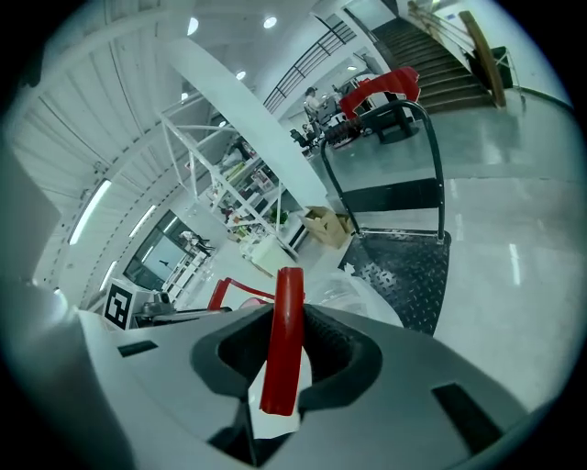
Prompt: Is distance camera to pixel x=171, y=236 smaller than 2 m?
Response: no

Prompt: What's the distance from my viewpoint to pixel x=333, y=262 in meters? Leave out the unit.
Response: 1.15

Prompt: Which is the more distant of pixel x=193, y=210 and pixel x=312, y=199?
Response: pixel x=193, y=210

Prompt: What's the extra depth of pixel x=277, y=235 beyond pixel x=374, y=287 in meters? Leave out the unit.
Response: 0.72

